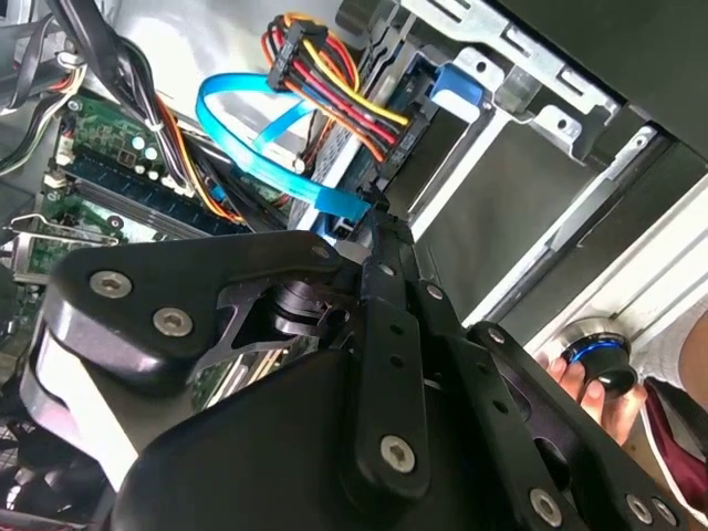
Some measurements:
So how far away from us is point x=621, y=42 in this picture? approx. 12.1 cm
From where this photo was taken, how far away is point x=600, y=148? approx. 14.3 cm
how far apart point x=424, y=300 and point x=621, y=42 approx. 9.1 cm
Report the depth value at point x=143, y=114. approx. 22.9 cm
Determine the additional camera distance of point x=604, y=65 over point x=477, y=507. approx. 5.7 cm
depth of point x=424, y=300 approx. 11.7 cm
